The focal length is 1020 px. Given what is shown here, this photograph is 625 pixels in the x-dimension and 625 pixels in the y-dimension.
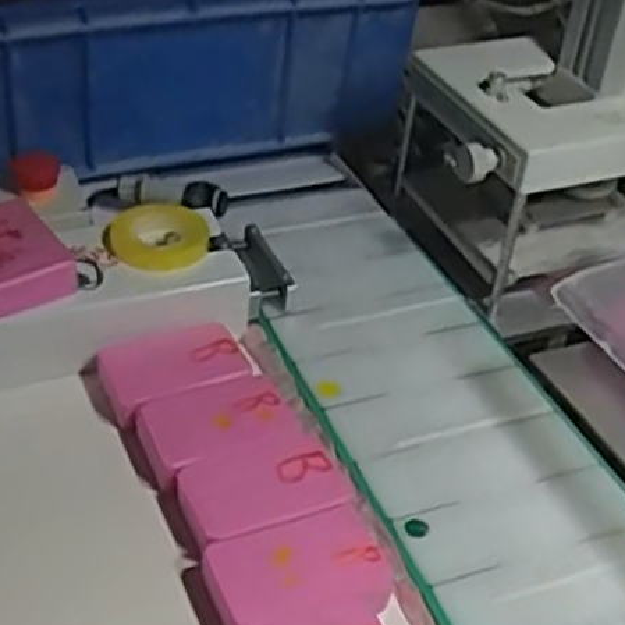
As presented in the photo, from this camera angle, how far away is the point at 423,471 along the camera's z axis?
486 millimetres

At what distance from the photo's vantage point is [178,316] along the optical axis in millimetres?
539

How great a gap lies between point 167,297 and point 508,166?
0.191 m

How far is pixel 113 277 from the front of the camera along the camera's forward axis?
20.71 inches

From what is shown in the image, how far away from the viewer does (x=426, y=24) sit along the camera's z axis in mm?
969

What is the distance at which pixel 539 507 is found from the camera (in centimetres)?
47.5

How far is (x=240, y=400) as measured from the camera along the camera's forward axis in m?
0.498

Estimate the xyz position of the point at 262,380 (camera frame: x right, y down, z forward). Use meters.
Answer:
(-0.025, 0.034, 0.512)

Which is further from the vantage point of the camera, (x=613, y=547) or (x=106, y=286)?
(x=106, y=286)

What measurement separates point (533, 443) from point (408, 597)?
11.2 cm

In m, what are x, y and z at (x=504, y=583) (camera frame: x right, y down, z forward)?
(0.083, 0.117, 0.442)

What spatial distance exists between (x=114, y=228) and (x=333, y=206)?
175 millimetres

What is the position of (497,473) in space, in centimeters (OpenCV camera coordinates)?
(8.8, 7.7, 48.9)

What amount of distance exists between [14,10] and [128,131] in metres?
0.124

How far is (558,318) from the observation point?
0.616 m

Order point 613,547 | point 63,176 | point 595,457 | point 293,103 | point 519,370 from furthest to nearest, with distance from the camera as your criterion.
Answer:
point 293,103
point 63,176
point 519,370
point 595,457
point 613,547

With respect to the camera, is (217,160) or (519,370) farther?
(217,160)

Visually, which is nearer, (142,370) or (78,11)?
(142,370)

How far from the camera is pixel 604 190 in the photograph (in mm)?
644

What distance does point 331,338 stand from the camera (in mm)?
562

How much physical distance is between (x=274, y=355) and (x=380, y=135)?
0.871 ft

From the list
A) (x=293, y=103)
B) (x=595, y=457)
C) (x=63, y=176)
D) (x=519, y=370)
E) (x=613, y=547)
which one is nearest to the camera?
(x=613, y=547)

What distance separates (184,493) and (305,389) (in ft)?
0.354
